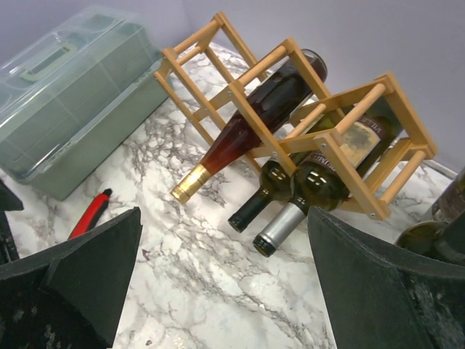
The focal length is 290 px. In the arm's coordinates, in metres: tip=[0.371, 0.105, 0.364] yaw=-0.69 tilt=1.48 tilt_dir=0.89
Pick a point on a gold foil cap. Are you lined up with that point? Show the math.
Gold foil cap: pixel (183, 192)
Spot straight below the gripper: (270, 318)
Offset right in the picture: about -0.106 m
Offset up in the picture: about 0.151 m
Picture right, in the arm's axes = (cos(yaw), sin(yaw)) = (cos(-0.69), sin(-0.69)) = (0.771, -0.637)
Picture up, in the arm's axes = (-sin(yaw), cos(yaw)) = (0.637, 0.771)
Move = offset right * picture right + offset up * picture up = -0.106 * (0.771, -0.637) + 0.151 * (0.637, 0.771) = (0.014, 0.184) m
Target = tip + move = (0.371, 0.105) + (0.014, 0.184) = (0.385, 0.289) m
Length of the move = sqrt(0.014^2 + 0.184^2) = 0.185 m
Lined up (within 0.02 m)? 0.185 >= 0.02, so no
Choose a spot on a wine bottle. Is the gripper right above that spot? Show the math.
Wine bottle: pixel (437, 240)
Spot straight below the gripper: (270, 318)
Offset right in the picture: about 0.161 m
Offset up in the picture: about 0.023 m
Picture right, in the arm's axes = (cos(yaw), sin(yaw)) = (cos(-0.69), sin(-0.69)) = (0.771, -0.637)
Picture up, in the arm's axes = (-sin(yaw), cos(yaw)) = (0.637, 0.771)
Move = offset right * picture right + offset up * picture up = 0.161 * (0.771, -0.637) + 0.023 * (0.637, 0.771) = (0.139, -0.085) m
Target = tip + move = (0.371, 0.105) + (0.139, -0.085) = (0.510, 0.020) m
Length of the move = sqrt(0.139^2 + (-0.085)^2) = 0.163 m
Lined up (within 0.02 m)? 0.163 >= 0.02, so no
